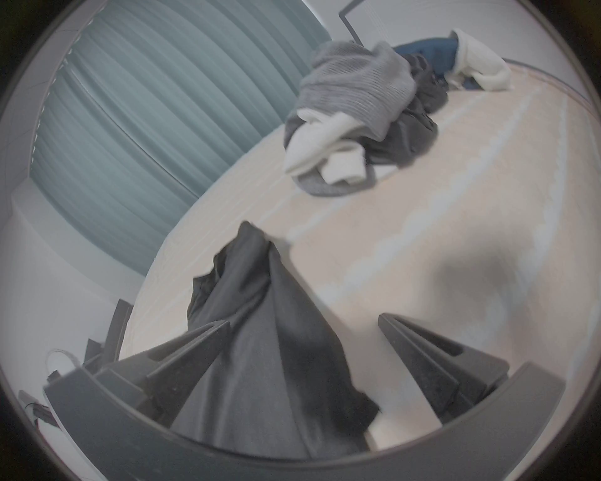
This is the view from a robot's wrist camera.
range to the spot at pixel (181, 164)	1.103 metres
the spot at pixel (357, 284) depth estimate	0.103 metres
deeper of the spot at pixel (283, 113) and the spot at pixel (305, 213)	the spot at pixel (283, 113)
depth order the spot at pixel (168, 271) vs the spot at pixel (421, 306) - farther	the spot at pixel (168, 271)
the spot at pixel (181, 164) ↔ the spot at pixel (173, 209) distance	0.466 metres
viewer distance to the spot at pixel (173, 209)	1.327 metres
